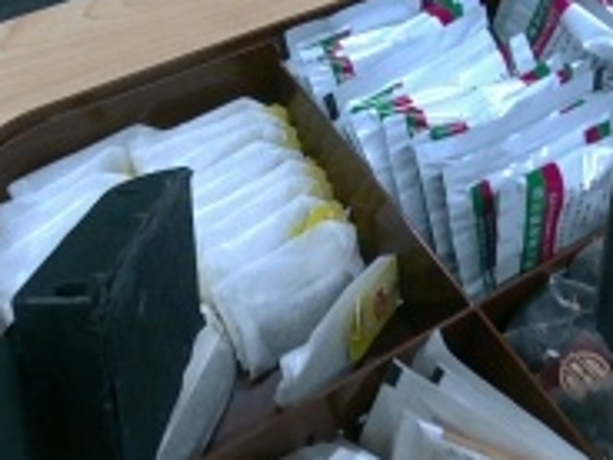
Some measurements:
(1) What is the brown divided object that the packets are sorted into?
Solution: Tray
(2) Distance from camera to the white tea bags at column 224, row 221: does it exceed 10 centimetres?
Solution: Yep
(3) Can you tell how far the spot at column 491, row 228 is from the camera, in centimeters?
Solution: From the look of it, the spot at column 491, row 228 is 24.4 centimetres from the camera.
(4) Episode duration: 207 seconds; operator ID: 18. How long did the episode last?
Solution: The episode lasted 207 seconds.
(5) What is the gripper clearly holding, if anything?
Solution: Nothing
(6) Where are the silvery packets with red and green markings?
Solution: They are in the compartment next to the one with the white tea bags.
